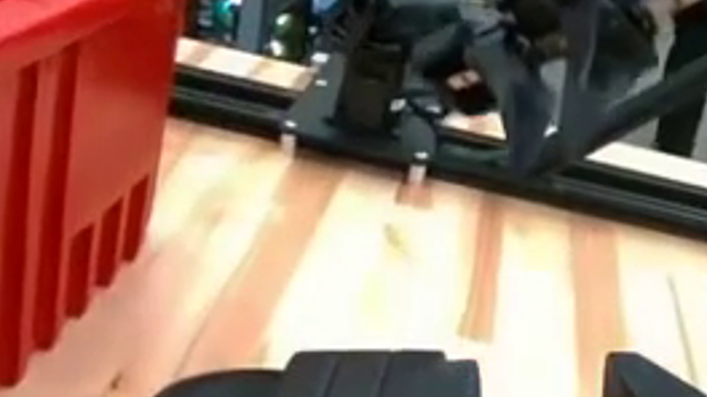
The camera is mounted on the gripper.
[request] How much distance separates the camera from the surface at column 279, row 178 in metres?
[reply] 0.683 meters
[request] Taking 1 meter as the threshold, is the surface at column 668, row 347 beyond it from the camera? Return a boolean.
[reply] False
[request] Next, the distance between the surface at column 250, row 41 and the surface at column 499, row 199. Answer in metres.
[reply] 1.563 meters
[request] Estimate, in the real 3D scene, the distance from the surface at column 293, row 234 to the surface at column 279, row 178. Answer in metres.
[reply] 0.083 meters
[request] The surface at column 499, row 199 is how far from the camera in metres?
[reply] 0.712 meters
